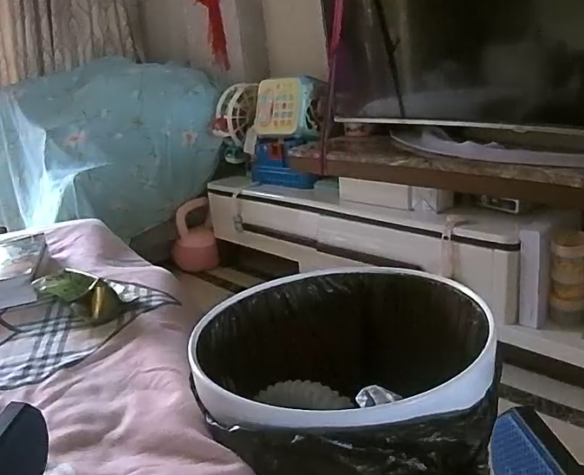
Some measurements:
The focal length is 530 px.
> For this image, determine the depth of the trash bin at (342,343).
I'd say 43 cm.
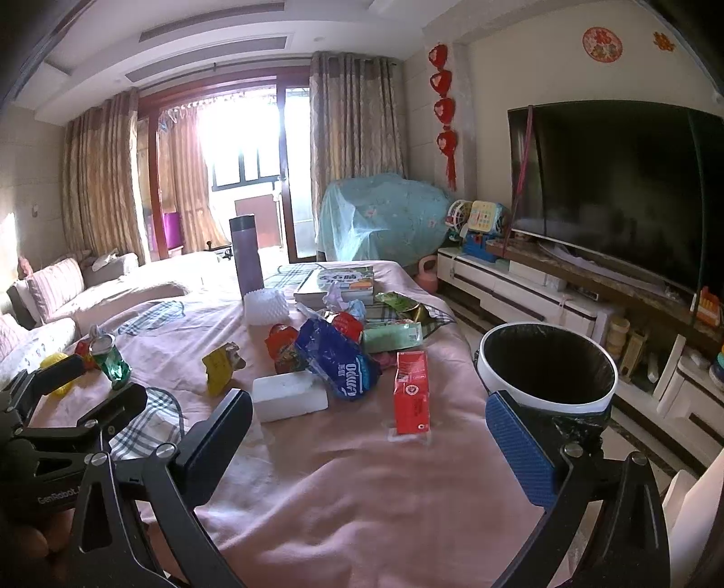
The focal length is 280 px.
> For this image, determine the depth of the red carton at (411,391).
I'd say 24 cm.
